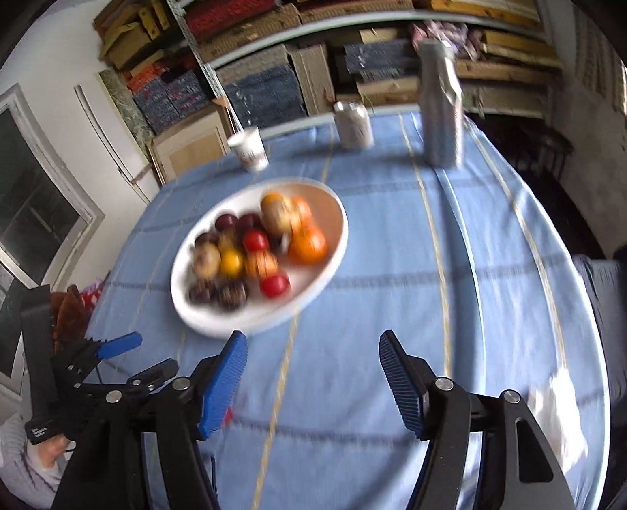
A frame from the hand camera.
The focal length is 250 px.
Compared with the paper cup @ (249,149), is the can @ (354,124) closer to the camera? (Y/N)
Y

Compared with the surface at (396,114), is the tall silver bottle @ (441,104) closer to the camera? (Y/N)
Y

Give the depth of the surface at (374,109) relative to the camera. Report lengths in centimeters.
~110.0 centimeters

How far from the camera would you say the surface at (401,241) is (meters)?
~0.287 meters

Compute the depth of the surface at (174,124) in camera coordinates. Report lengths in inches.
~48.1 inches

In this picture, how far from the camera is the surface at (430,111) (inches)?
~11.7 inches

